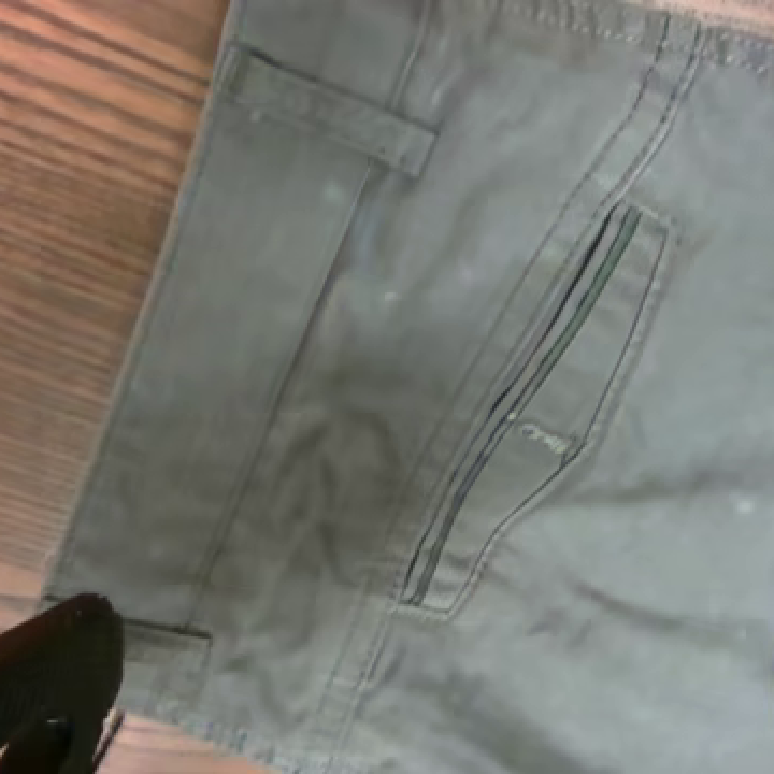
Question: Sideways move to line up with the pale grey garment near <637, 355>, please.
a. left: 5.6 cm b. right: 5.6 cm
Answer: b

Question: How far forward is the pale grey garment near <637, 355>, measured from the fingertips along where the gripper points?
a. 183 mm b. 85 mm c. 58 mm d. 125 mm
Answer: d

